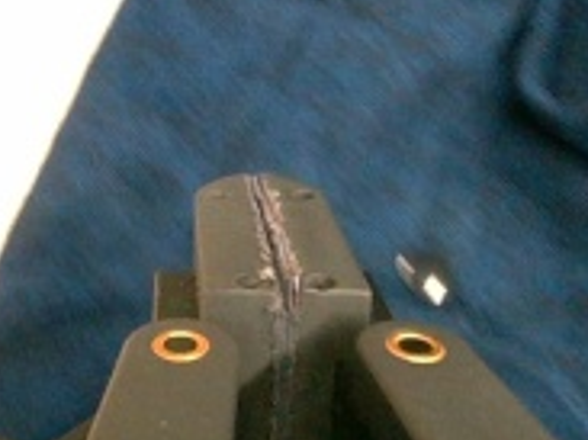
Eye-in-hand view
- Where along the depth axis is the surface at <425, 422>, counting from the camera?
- 2.5 in
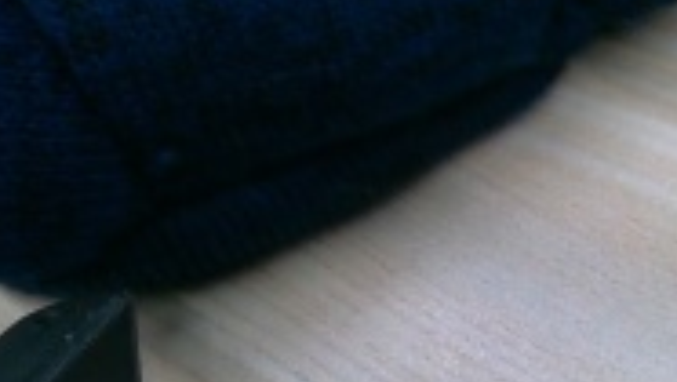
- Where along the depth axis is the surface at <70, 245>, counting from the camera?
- 3.9 in
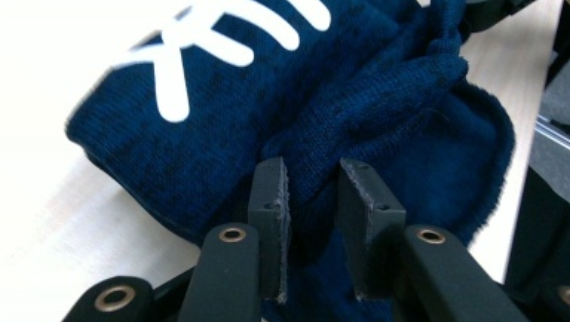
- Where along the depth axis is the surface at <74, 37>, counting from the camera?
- 7.4 in
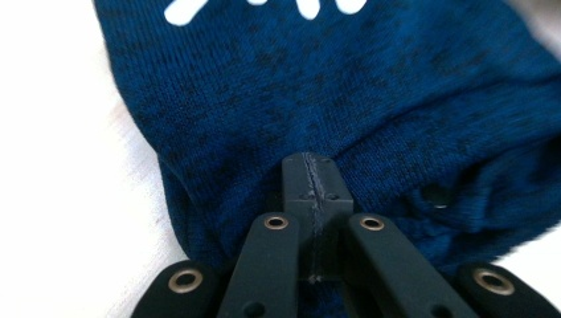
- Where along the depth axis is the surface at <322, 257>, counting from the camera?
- 3.2 in
